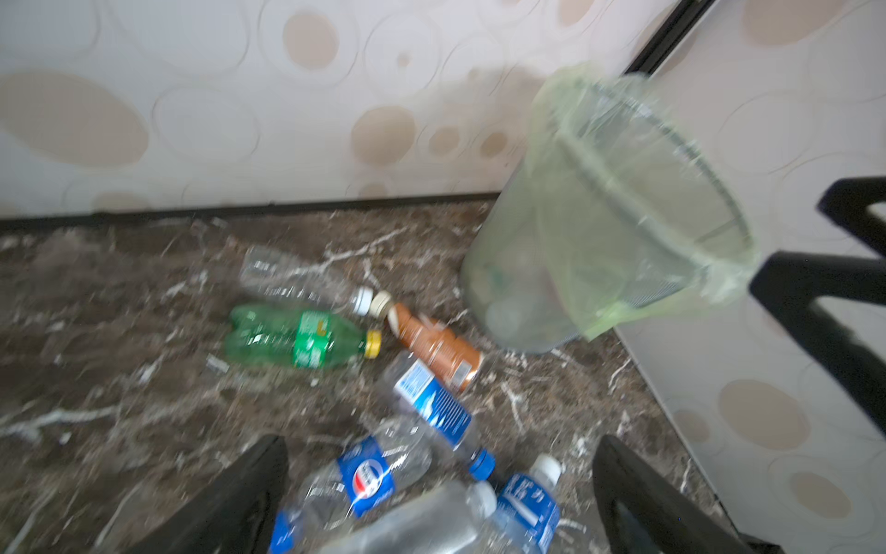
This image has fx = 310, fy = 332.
Which has fewer pixel columns between it and the image's right edge: the brown bottle at <447, 352> or the green bottle at <312, 339>?
(a) the brown bottle
(b) the green bottle
Answer:
a
Knock the brown bottle at <447, 352> into the green bottle at <312, 339>: which way does the green bottle at <312, 339> go on camera, right or left?
(a) right
(b) left
Answer:
b
